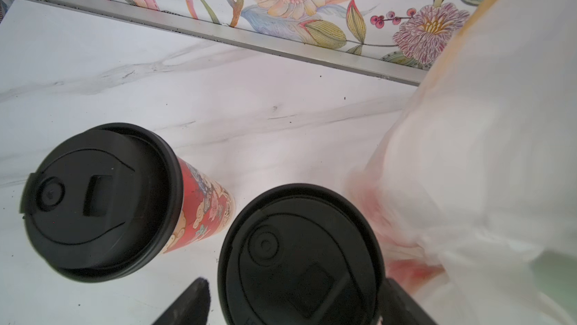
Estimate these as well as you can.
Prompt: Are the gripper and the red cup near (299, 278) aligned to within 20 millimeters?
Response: yep

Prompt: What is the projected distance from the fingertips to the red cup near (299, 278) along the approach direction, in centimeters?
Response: about 1.2 centimeters

